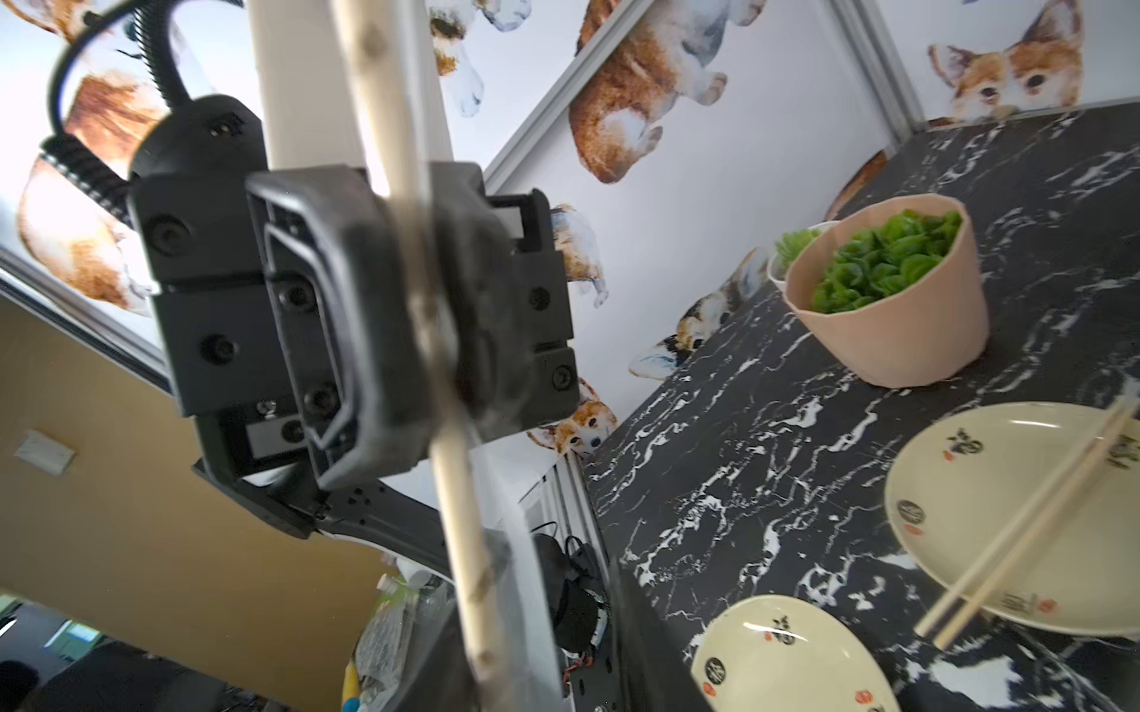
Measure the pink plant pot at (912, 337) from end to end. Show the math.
True span ≈ 16.2 cm
Opposite edges: (869, 206), (900, 387)
Span in pixels = √((900 - 869)² + (387 - 206)²) = 184 px
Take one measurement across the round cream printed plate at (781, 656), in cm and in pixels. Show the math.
True span ≈ 13.0 cm
Opposite edges: (696, 653), (868, 653)
Span in pixels = 868 - 696 = 172 px
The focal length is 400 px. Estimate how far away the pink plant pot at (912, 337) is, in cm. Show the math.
Depth = focal length · true span / span in pixels = 400 · 16.2 / 184 = 35.2 cm
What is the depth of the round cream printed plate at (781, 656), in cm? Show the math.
Depth = focal length · true span / span in pixels = 400 · 13.0 / 172 = 30.2 cm
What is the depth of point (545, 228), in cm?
12.4
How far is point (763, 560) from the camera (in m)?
0.378
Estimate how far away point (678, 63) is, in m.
0.550
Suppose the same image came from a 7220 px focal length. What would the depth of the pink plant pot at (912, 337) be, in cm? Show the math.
Depth = focal length · true span / span in pixels = 7220 · 16.2 / 184 = 635.7 cm
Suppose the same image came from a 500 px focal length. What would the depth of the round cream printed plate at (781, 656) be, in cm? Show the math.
Depth = focal length · true span / span in pixels = 500 · 13.0 / 172 = 37.8 cm
